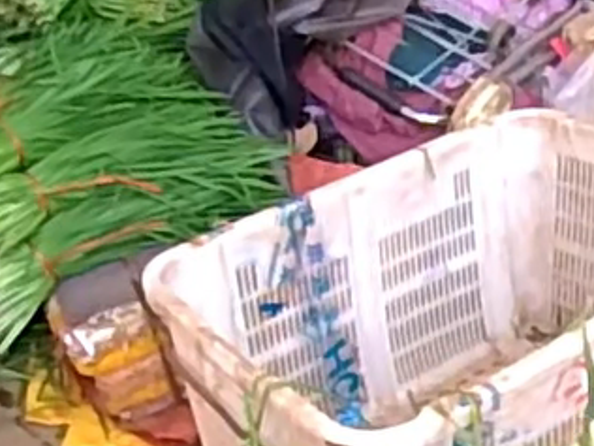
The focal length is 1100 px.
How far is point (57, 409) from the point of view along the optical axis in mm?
1614

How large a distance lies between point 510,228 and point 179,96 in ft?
1.86

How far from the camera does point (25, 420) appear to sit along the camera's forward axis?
5.241 ft

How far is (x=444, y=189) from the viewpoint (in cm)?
157.1

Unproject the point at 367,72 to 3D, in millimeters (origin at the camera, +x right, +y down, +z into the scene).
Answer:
(121, -258, 1887)

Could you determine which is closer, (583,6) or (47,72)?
(47,72)

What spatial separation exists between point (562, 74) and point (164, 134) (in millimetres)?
741

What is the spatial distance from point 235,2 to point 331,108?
0.875 ft

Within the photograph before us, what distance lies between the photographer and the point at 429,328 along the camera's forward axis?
1.64m

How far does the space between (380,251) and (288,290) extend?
0.542ft

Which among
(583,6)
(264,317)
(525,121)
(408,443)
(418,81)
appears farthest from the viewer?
(583,6)

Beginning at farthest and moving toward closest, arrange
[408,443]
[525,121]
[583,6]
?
[583,6], [525,121], [408,443]

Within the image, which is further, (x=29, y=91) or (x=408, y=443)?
(x=29, y=91)

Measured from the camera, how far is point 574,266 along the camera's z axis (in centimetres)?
164.9

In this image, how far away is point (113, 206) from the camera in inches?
63.75

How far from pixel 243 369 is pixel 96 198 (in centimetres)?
59.1

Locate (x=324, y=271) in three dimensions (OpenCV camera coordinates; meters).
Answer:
(0.036, 0.065, 1.462)

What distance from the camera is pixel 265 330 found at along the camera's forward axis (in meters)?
1.45

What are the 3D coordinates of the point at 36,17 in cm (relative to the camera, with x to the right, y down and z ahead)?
(-45.1, -35.5, 189.7)

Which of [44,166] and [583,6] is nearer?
[44,166]

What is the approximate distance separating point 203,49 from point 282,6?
148 mm

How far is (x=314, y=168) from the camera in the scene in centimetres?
182.2

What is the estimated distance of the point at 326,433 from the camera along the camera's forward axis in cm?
99.8
